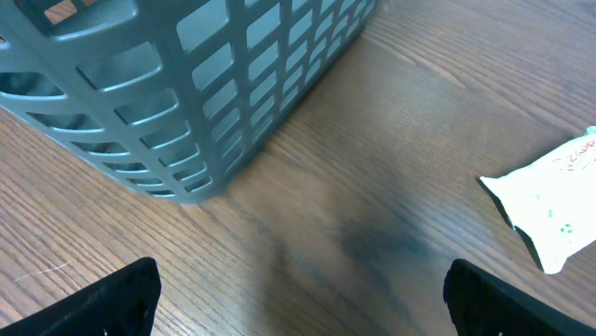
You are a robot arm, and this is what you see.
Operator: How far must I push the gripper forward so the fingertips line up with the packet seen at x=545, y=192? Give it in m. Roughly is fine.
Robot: 0.14 m
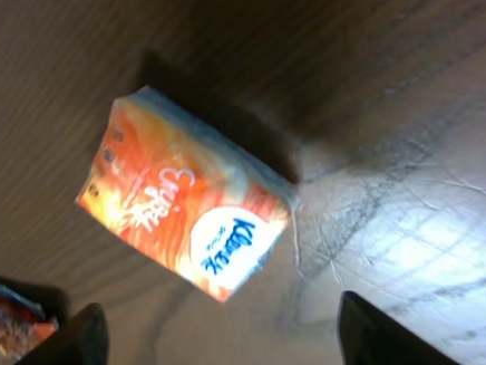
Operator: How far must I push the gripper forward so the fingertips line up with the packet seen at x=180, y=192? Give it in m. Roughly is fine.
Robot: 0.04 m
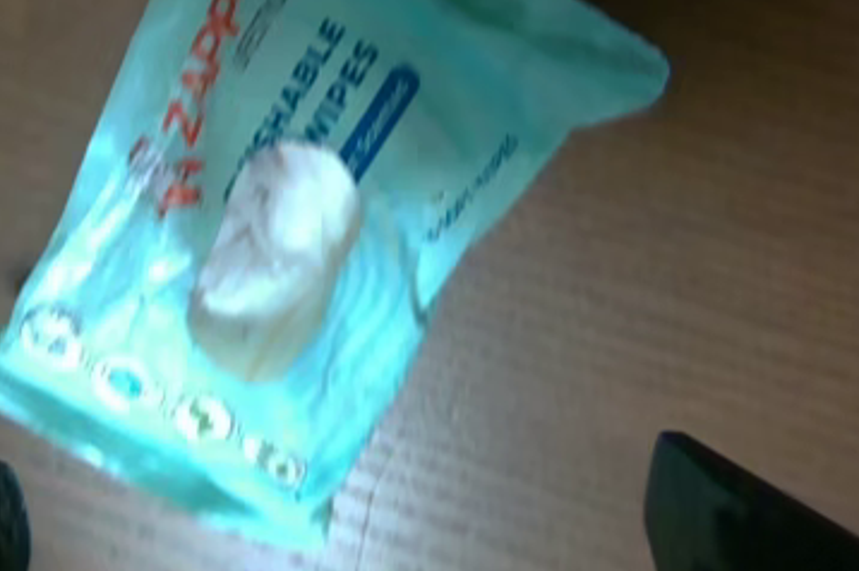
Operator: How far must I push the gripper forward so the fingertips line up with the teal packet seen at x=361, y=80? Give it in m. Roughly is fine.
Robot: 0.04 m
